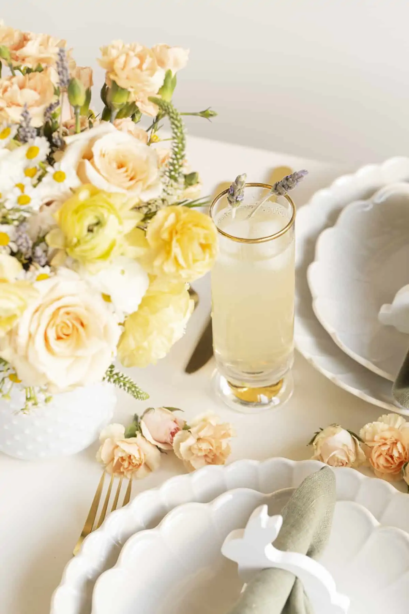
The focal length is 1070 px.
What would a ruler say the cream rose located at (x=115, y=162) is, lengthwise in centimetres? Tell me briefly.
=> Looks like 6.2 cm.
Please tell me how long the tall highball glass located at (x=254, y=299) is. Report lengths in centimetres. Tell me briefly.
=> It measures roughly 16.4 cm.
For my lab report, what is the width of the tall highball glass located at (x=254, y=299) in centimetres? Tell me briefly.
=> 5.9 cm or so.
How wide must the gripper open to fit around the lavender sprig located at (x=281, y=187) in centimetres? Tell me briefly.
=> Looks like 1.0 cm.
